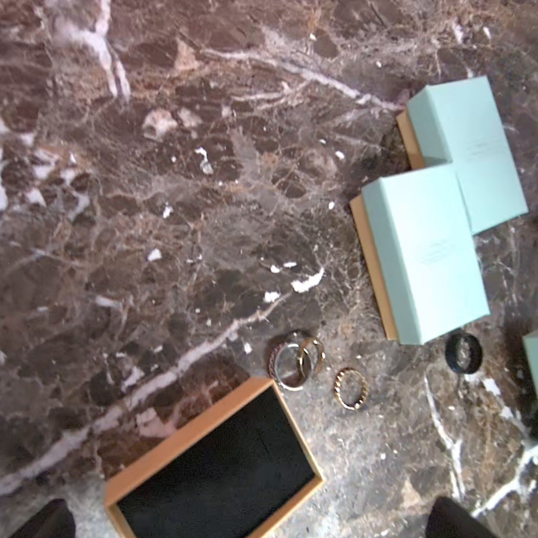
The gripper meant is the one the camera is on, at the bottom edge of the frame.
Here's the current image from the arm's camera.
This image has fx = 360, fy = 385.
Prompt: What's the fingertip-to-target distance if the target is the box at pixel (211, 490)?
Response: 5.5 cm

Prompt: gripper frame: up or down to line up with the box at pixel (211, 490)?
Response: down

